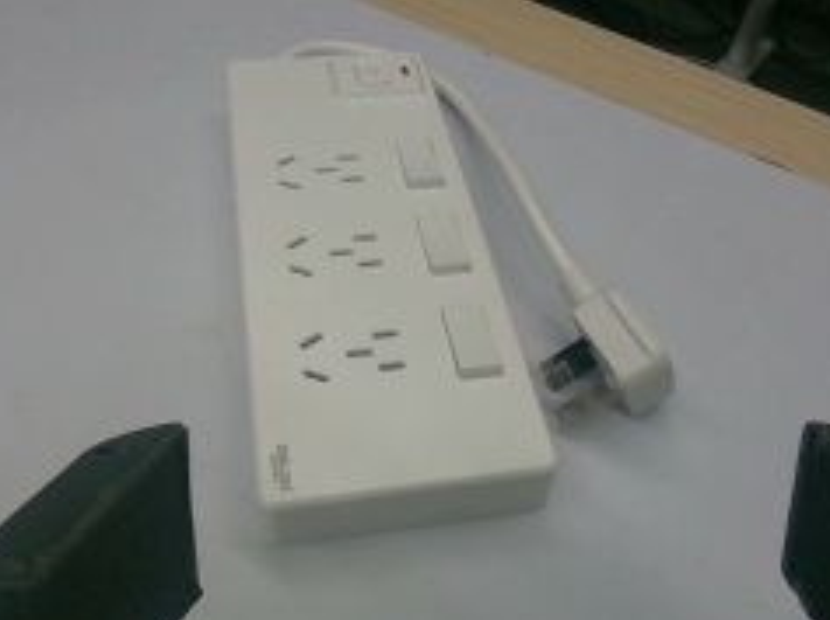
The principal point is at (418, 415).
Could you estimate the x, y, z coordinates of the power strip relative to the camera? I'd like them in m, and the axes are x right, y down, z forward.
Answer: -0.005, 0.006, 0.220
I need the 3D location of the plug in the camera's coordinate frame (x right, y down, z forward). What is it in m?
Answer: 0.059, -0.016, 0.232
